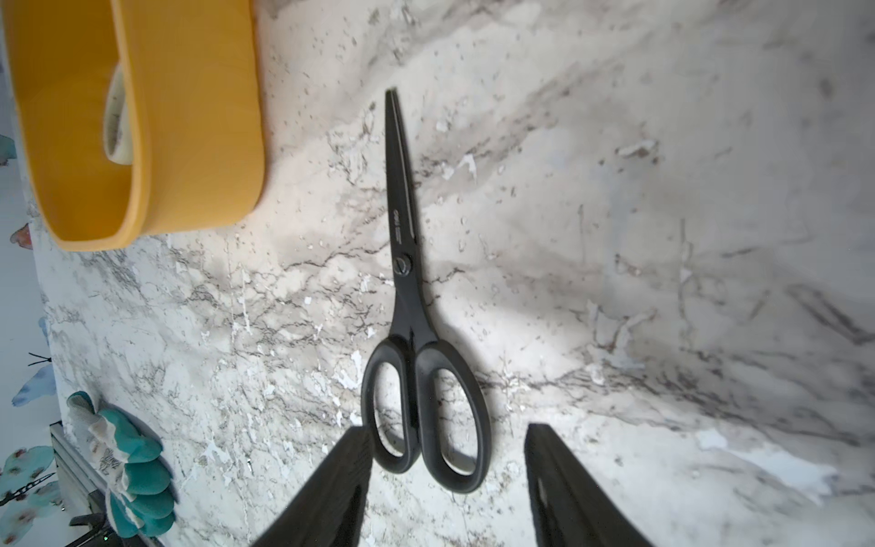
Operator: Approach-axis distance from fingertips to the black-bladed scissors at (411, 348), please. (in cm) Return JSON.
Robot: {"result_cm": 5.8}
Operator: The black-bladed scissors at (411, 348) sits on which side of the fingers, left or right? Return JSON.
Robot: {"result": "left"}
